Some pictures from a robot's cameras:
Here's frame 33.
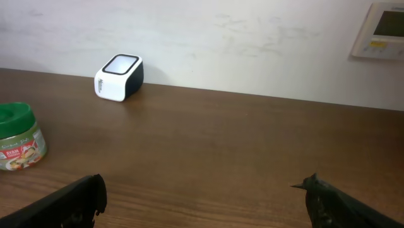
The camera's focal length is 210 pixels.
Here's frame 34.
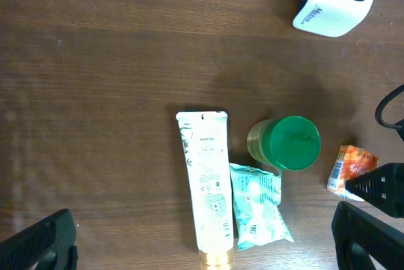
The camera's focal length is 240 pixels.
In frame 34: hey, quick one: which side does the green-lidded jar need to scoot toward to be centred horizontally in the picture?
left

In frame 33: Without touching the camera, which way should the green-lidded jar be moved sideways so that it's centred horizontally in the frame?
right

